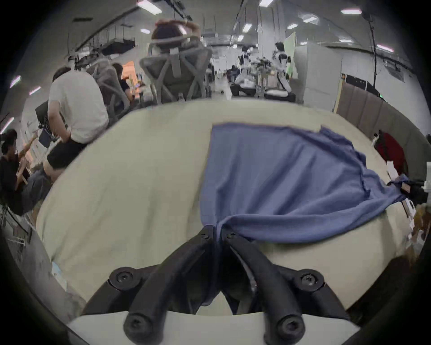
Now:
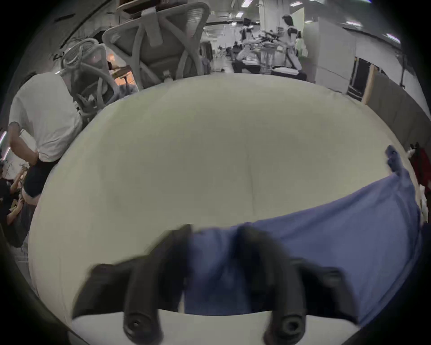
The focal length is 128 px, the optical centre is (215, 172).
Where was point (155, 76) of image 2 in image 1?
[172, 95]
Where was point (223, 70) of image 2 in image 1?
[222, 92]
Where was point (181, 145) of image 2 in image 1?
[199, 129]
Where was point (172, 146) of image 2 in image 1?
[195, 129]
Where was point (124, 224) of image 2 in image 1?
[175, 150]
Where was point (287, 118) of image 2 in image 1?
[250, 121]
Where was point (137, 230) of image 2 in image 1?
[182, 150]
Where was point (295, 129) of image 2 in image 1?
[252, 125]
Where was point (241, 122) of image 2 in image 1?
[226, 123]
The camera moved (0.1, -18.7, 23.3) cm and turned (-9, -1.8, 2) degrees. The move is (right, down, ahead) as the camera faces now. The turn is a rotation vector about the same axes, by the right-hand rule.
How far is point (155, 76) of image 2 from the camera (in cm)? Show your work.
In image 1: (172, 95)
Lens distortion: too large to triangulate
Depth: about 55.8 cm
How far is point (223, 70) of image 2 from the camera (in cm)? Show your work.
In image 1: (222, 92)
Lens distortion: too large to triangulate
Depth: about 286.2 cm
